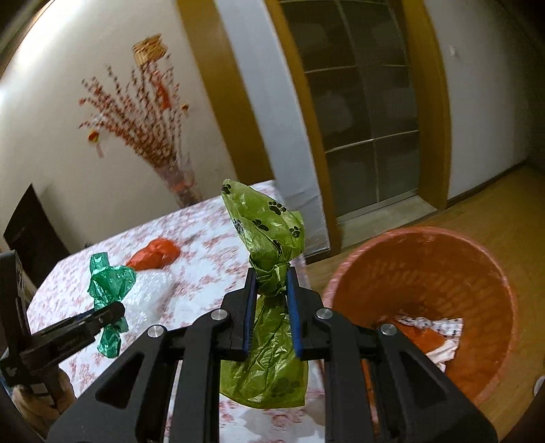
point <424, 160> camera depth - 1.22 meters.
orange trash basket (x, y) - <425, 272>
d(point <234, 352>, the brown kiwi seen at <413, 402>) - Not in the image.
